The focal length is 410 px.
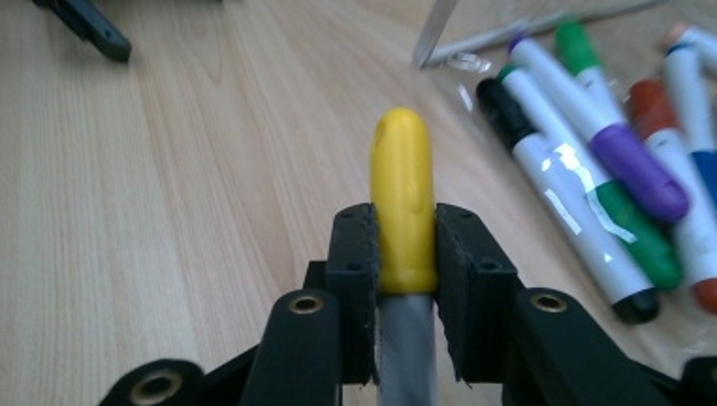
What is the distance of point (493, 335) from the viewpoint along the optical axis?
7.5cm

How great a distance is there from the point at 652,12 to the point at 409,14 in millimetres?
165

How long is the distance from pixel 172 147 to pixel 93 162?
3.8 centimetres

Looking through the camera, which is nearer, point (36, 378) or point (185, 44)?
point (36, 378)

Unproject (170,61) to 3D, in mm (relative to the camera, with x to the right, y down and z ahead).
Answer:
(-114, -86, 251)

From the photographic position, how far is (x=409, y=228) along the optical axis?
0.316 feet

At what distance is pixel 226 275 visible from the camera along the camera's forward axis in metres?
0.168

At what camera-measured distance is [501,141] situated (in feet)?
0.677

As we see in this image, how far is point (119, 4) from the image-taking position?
290 mm

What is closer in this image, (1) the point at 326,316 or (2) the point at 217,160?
(1) the point at 326,316

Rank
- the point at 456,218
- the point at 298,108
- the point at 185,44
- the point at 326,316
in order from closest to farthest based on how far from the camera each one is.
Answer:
1. the point at 326,316
2. the point at 456,218
3. the point at 298,108
4. the point at 185,44

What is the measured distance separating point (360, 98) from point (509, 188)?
0.094m

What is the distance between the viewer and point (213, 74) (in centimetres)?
24.3

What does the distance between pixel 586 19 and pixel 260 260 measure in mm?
258

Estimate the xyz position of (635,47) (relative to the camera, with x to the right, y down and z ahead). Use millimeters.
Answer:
(173, -97, 250)

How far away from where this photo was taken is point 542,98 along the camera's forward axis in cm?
20.0

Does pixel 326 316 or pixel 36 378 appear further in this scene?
pixel 36 378

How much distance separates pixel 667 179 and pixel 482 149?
0.078m

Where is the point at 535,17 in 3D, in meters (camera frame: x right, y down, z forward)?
(0.119, -0.124, 0.272)

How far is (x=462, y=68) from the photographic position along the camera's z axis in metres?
0.241

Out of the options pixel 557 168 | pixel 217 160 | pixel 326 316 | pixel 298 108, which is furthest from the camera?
pixel 298 108

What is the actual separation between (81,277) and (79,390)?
1.81 inches

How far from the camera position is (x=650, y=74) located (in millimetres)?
235
